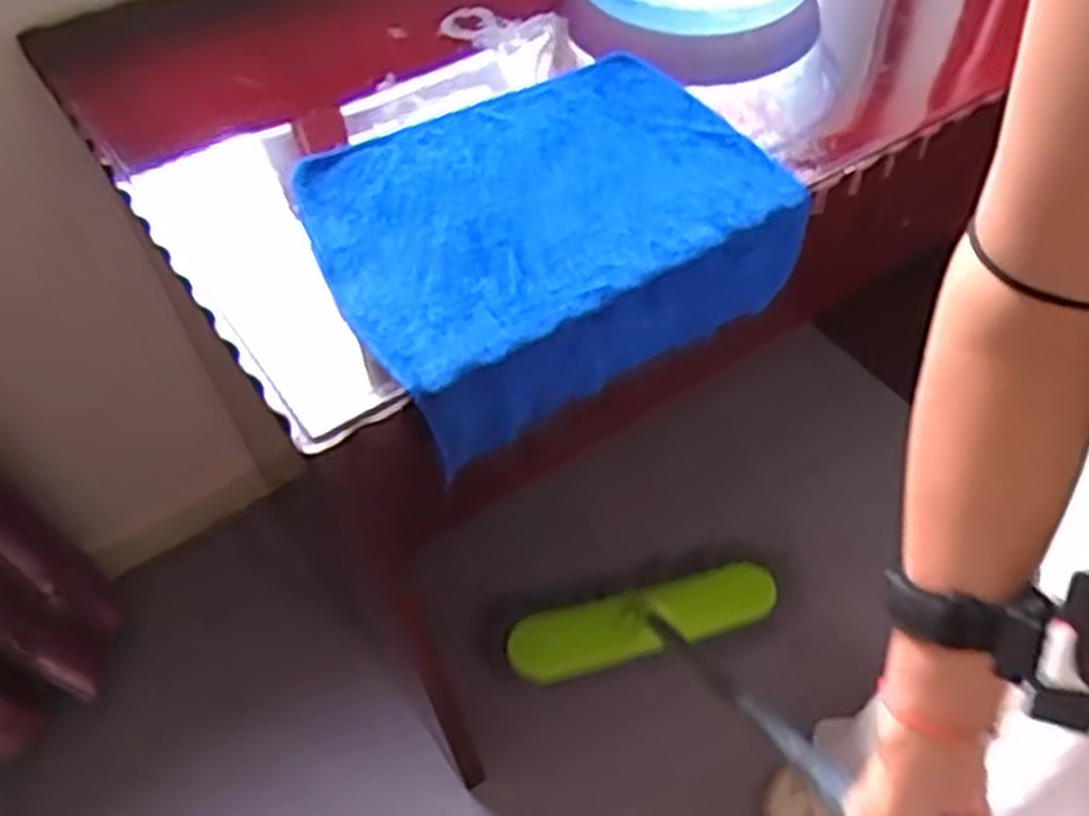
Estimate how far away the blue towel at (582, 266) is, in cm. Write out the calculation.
Endpoints: (352, 332), (734, 127)
Actual size ≈ 35.5 cm
Size in the image = √((734 − 352)² + (332 − 127)²) = 434 px
Focal length ≈ 980 px
Distance = focal length × actual size ÷ size in the image = 980 × 35.5 ÷ 434 = 80.2 cm
